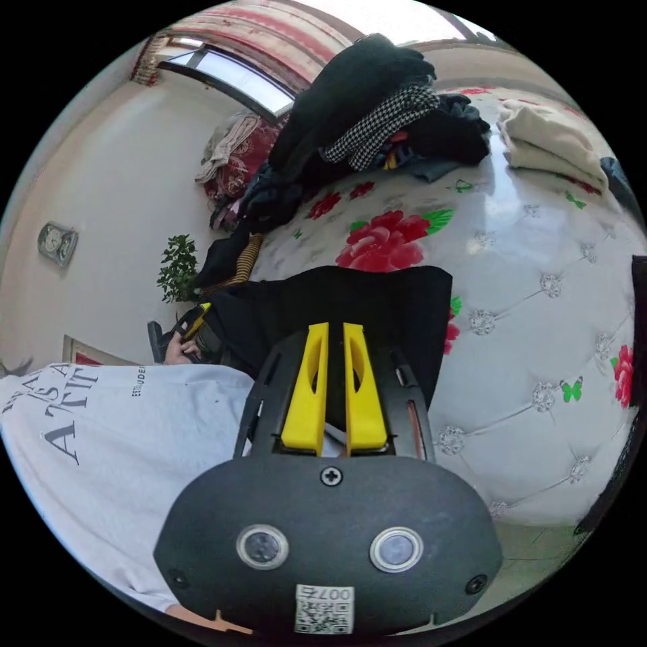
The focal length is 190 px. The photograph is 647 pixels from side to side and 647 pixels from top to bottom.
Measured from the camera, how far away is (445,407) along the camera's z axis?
0.767 feet

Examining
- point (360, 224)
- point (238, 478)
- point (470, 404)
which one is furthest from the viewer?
point (360, 224)

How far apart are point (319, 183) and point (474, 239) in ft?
2.740

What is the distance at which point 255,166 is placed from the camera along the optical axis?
112.2cm

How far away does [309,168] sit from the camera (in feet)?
2.194

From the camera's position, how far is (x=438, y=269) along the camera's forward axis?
0.967ft

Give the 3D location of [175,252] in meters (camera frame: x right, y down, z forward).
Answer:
(-1.094, -0.575, 1.078)

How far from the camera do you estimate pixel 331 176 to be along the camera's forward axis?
28.33 inches

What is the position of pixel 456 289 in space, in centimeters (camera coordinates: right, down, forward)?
(23.4, -7.1, 27.7)

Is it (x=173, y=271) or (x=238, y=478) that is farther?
(x=173, y=271)

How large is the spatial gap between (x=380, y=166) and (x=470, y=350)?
0.625 meters

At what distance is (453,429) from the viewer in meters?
0.214

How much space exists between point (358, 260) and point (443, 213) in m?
0.245

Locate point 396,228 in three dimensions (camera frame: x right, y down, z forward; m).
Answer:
(0.186, -0.254, 0.414)

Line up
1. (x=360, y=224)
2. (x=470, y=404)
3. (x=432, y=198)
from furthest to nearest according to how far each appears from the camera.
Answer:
(x=360, y=224) → (x=432, y=198) → (x=470, y=404)

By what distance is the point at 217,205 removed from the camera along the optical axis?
137.1cm

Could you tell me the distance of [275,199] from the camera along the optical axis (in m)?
0.832

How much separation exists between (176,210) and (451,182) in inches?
79.90

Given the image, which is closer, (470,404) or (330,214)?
(470,404)

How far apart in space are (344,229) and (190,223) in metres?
1.674

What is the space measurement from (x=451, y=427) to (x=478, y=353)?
0.383 ft

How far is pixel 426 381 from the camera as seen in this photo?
10.29 inches

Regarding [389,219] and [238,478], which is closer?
[238,478]
